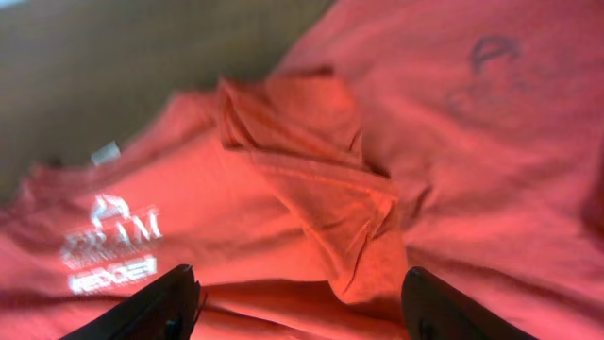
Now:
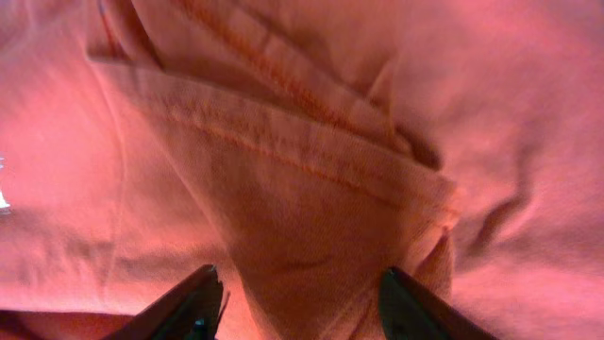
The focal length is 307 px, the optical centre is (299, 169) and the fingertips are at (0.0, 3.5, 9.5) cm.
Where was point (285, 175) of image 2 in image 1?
[321, 188]
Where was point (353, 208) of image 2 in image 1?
[352, 197]
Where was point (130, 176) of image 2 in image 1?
[239, 206]
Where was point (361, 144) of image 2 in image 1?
[351, 170]
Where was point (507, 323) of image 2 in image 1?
[438, 251]
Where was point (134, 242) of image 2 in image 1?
[245, 236]
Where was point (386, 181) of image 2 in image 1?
[363, 184]
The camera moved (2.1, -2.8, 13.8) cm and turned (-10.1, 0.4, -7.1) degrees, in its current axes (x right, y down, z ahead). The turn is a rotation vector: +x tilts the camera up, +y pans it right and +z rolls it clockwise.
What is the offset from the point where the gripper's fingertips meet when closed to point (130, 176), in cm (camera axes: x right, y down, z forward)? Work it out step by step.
In image 1: (239, 206)
Lens distortion: small
With the camera's turn undone = (239, 206) rotated by (10.1, -0.4, 7.1) degrees = (236, 144)
Disparity in x = 236 − 130 = 106 px
Pixels from centre = 236 − 299 = -63 px
Depth = (focal length × move right − pixels from centre × move ahead) ÷ disparity = (307 × 2.1 − (-63) × 13.8) ÷ 106 = (644.7 − (-869.4)) ÷ 106 = 1514.1 ÷ 106 = 14.3 cm
Right of the camera = (x − centre x) × depth ÷ focal length = (130 − 299) × 14.3 ÷ 307 = -7.9 cm
Down from the camera = (y − centre y) × depth ÷ focal length = (176 − 169) × 14.3 ÷ 307 = 0.3 cm
From the fingertips = (right, down, depth) − fingertips = (-7.9, 0.3, 14.3) − (0.0, 3.5, 9.5) = (-7.9, -3.2, 4.8) cm
If I closed now, would that point be between the fingertips? no
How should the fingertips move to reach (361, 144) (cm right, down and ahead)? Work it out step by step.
In image 1: (351, 170)
Lens distortion: small, but the point shifts too little to triangulate reliably
Depth ≈ 11.8 cm
Right of the camera = (x − centre x) × depth ÷ focal length = (361 − 299) × 11.8 ÷ 307 = 2.4 cm
Down from the camera = (y − centre y) × depth ÷ focal length = (144 − 169) × 11.8 ÷ 307 = -1.0 cm
From the fingertips = (right, down, depth) − fingertips = (2.4, -1.0, 11.8) − (0.0, 3.5, 9.5) = (2.4, -4.5, 2.3) cm
If I closed now, would that point be between the fingertips? no
